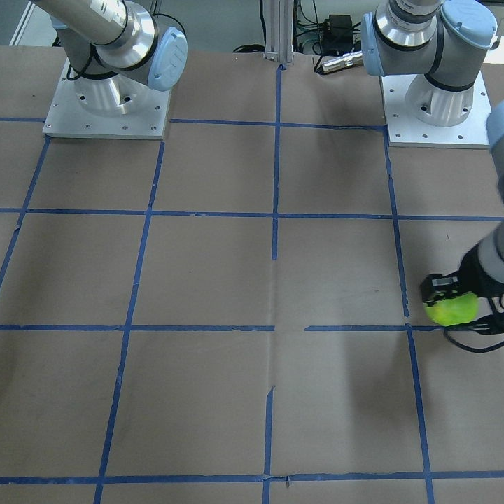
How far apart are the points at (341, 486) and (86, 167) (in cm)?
78.3
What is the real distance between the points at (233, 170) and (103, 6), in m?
0.381
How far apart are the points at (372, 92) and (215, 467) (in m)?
0.867
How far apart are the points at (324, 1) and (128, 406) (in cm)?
222.0
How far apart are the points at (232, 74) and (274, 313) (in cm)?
62.4
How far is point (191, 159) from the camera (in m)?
1.033
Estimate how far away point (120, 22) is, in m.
0.778
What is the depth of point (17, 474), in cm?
71.9
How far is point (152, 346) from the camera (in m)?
0.829
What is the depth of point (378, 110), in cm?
113.4
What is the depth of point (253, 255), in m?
0.923
